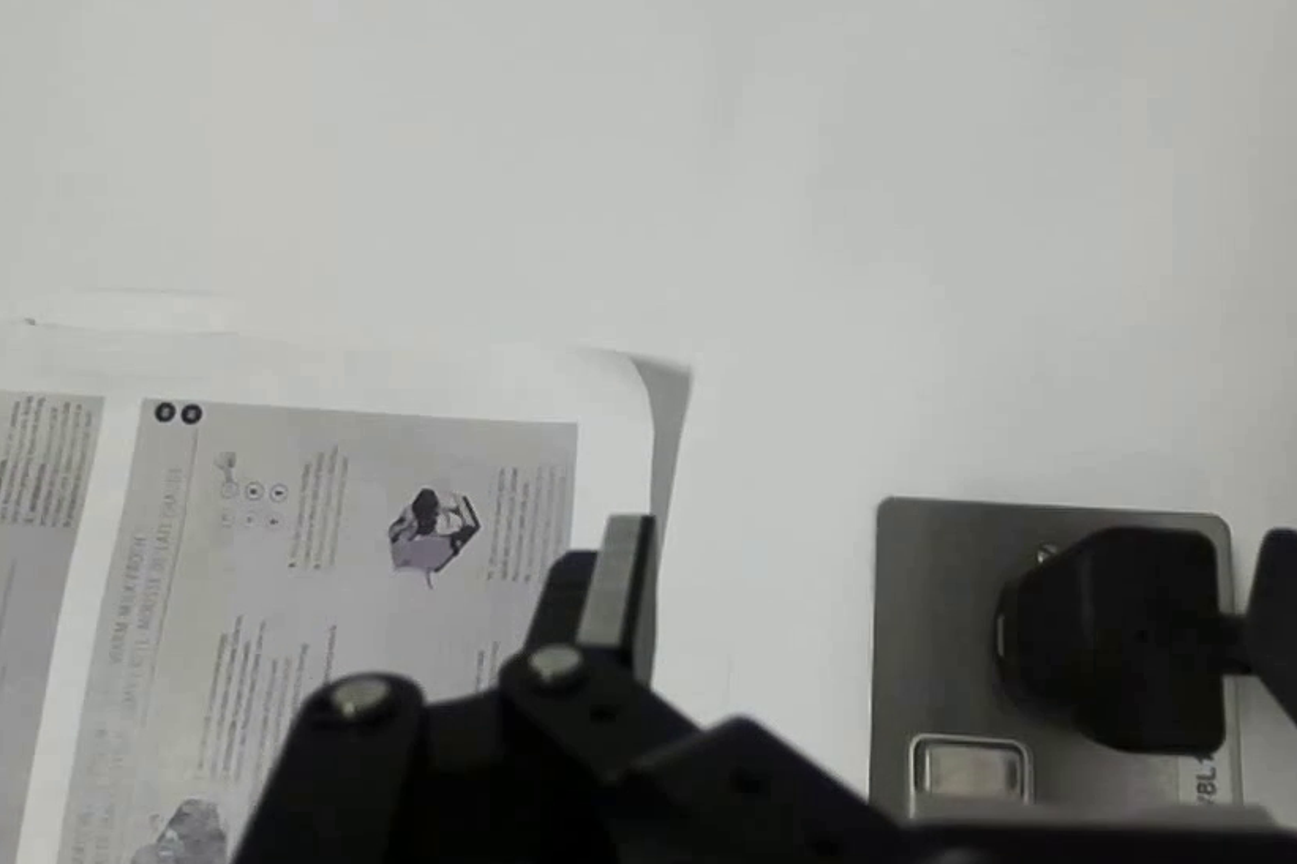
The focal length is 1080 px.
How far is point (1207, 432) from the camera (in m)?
0.276
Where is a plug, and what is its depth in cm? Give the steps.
Pixel: (1120, 643)
Edge pixels: (1115, 749), (1128, 527)
Size in pixels = √((1128 - 1115)² + (749 - 527)²) = 222 px
Real size ≈ 4.9 cm
Depth = focal length · real size / size in pixels = 1080 · 4.9 / 222 = 23.8 cm
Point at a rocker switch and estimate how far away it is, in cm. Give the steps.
Pixel: (970, 768)
Edge pixels: (909, 775), (1027, 775)
Size in pixels = 1027 - 909 = 118 px
Real size ≈ 2.8 cm
Depth = focal length · real size / size in pixels = 1080 · 2.8 / 118 = 25.6 cm
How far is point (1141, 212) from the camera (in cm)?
29.2
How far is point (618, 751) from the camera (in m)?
0.102
